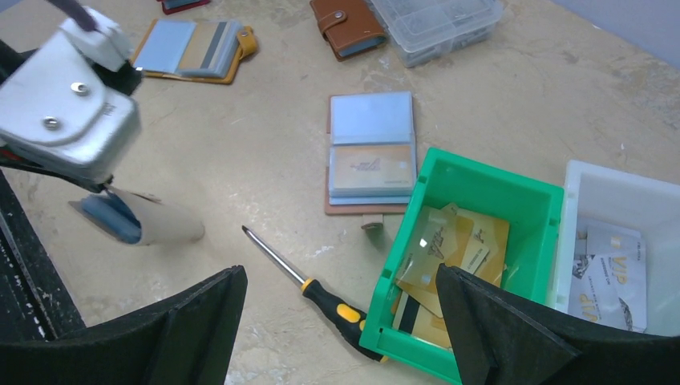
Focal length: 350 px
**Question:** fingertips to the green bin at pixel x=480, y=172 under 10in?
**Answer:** yes

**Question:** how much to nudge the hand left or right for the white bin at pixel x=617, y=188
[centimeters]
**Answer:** 23.7cm to the right

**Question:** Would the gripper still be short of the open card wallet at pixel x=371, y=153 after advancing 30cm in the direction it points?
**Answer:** no

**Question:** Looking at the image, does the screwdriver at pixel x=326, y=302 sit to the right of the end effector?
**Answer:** no

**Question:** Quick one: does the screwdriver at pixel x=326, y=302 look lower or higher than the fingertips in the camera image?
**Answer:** lower

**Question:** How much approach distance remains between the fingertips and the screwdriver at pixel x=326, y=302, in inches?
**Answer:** 2.7in

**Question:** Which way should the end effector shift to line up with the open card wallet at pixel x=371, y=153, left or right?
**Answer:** right

